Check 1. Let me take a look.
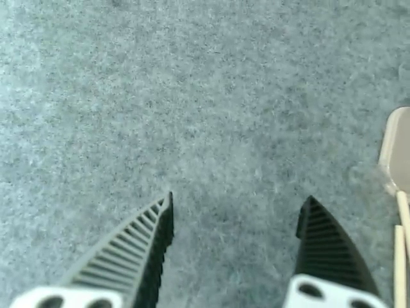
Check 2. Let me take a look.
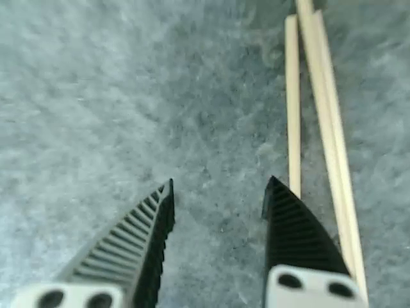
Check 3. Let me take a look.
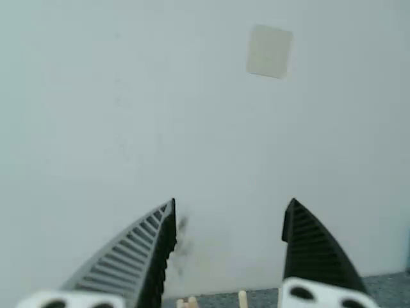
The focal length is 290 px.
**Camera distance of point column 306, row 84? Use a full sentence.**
In this image, the depth of point column 306, row 84 is roughly 331 millimeters.

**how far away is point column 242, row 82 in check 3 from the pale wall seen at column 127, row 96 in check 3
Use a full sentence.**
The vector from the pale wall seen at column 127, row 96 in check 3 to point column 242, row 82 in check 3 has a length of 122 millimeters.

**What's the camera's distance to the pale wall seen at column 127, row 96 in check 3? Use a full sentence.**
The depth at the pale wall seen at column 127, row 96 in check 3 is 292 millimeters.

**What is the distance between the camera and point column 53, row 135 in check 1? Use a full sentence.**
The camera is separated from point column 53, row 135 in check 1 by 195 millimeters.

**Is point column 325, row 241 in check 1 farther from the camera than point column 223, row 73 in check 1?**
No.

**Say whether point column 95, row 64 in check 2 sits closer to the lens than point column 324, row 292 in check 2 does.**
No.

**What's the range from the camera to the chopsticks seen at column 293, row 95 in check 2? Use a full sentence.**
The distance between the lens and the chopsticks seen at column 293, row 95 in check 2 is 129 millimeters.

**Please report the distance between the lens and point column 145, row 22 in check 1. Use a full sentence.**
Looking through the camera, point column 145, row 22 in check 1 is about 226 millimeters away.

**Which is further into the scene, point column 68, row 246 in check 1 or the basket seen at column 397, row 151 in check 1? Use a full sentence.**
Between point column 68, row 246 in check 1 and the basket seen at column 397, row 151 in check 1, the object deeper in the scene is the basket seen at column 397, row 151 in check 1.

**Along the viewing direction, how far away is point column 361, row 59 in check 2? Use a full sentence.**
The camera is separated from point column 361, row 59 in check 2 by 122 millimeters.

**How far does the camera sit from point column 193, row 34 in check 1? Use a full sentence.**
Point column 193, row 34 in check 1 lies at roughly 228 millimeters from the camera.

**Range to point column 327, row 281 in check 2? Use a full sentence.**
Point column 327, row 281 in check 2 lies at roughly 75 millimeters from the camera.

